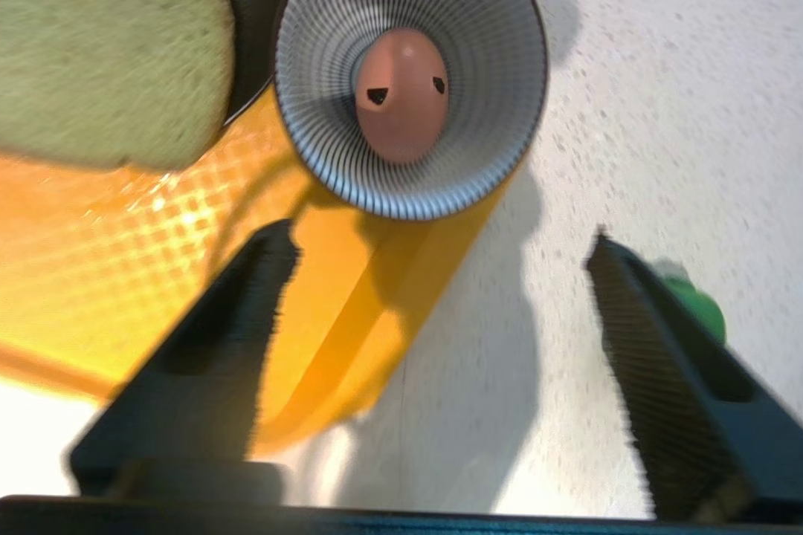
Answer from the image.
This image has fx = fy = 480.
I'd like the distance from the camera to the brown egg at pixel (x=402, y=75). The camera is 20.3 centimetres from the brown egg at pixel (x=402, y=75).
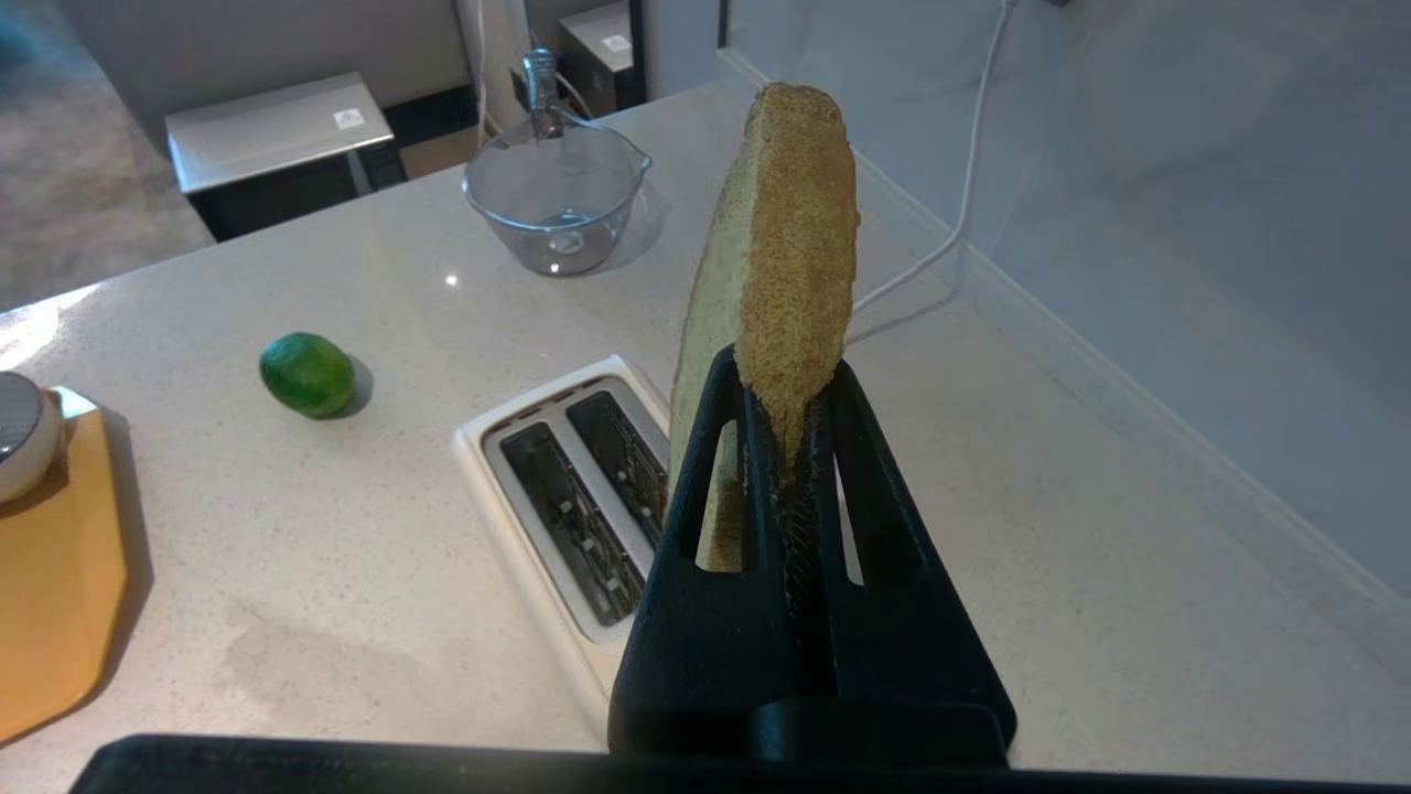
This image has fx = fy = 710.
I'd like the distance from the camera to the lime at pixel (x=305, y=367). The camera is 56.5 centimetres from the lime at pixel (x=305, y=367).
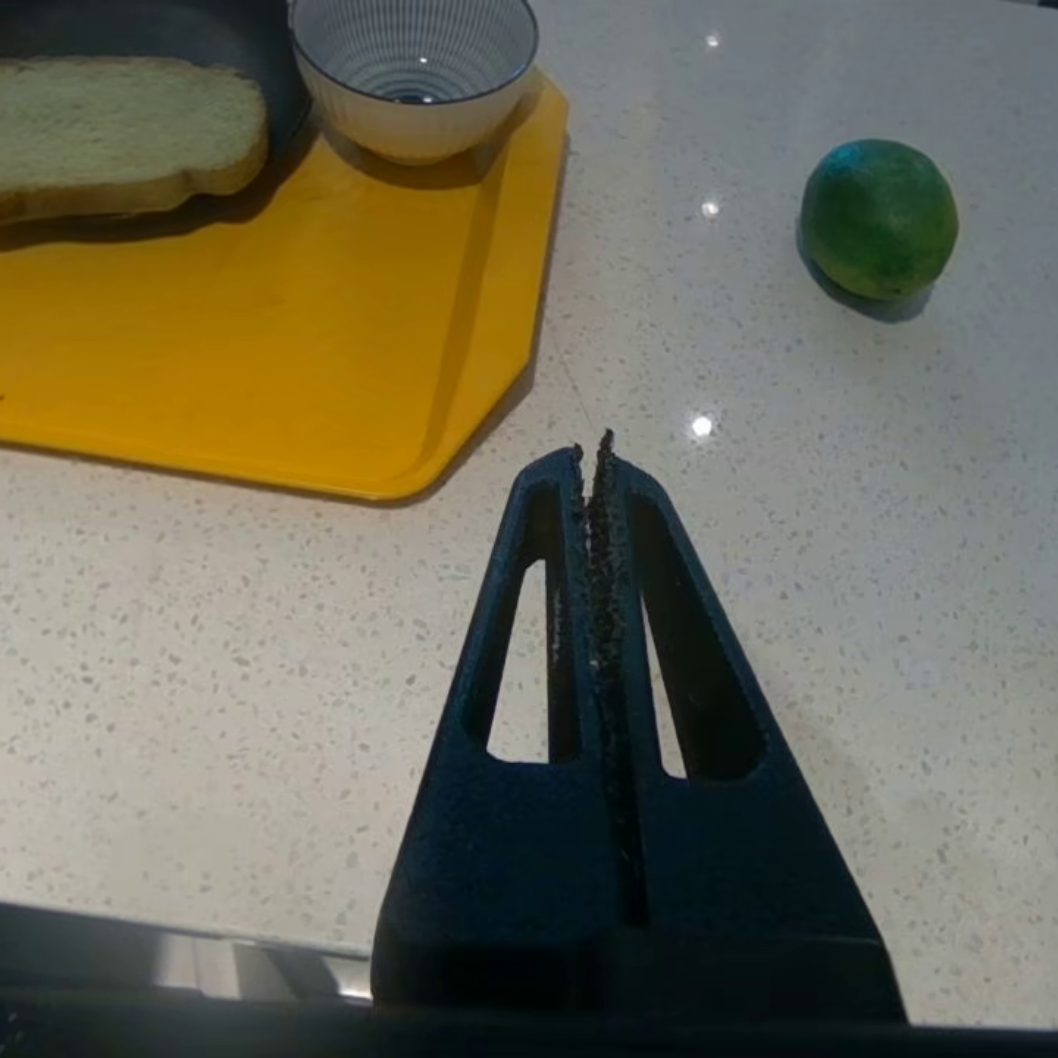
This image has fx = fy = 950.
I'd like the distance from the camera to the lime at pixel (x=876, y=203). The camera is 42.1 centimetres from the lime at pixel (x=876, y=203).
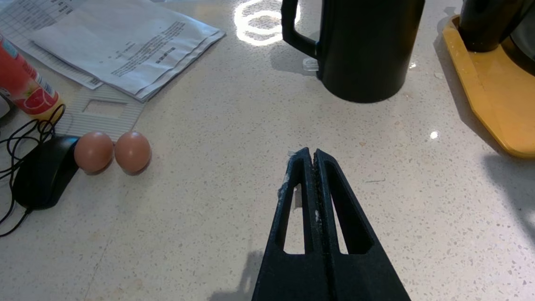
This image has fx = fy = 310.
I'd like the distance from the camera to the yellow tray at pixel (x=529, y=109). The camera is 42.5 centimetres from the yellow tray at pixel (x=529, y=109).
